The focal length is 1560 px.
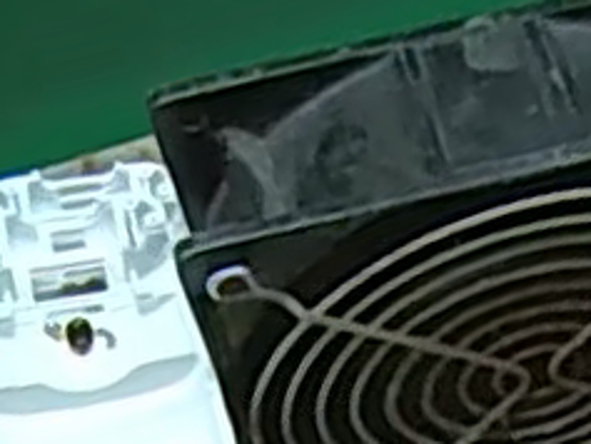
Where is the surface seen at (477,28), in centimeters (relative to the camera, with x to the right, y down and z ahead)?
(3.3, -3.5, 28.4)

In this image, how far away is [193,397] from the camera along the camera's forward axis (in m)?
0.295

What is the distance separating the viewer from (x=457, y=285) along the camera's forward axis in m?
0.283

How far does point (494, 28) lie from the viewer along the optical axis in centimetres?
28.3

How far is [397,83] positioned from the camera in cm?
28.1

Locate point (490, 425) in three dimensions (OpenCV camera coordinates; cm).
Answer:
(4.0, 4.2, 32.2)

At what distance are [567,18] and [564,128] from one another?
1.12 inches

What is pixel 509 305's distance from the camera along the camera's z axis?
291 millimetres

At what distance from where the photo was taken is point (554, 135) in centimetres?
26.6

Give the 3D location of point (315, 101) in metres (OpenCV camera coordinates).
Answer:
(0.004, -0.022, 0.290)

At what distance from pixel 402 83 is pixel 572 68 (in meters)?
0.031

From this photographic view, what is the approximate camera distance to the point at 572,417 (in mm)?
325

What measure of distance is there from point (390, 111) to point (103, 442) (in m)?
0.079

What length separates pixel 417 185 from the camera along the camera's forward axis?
10.50 inches

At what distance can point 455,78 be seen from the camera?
27.8 centimetres
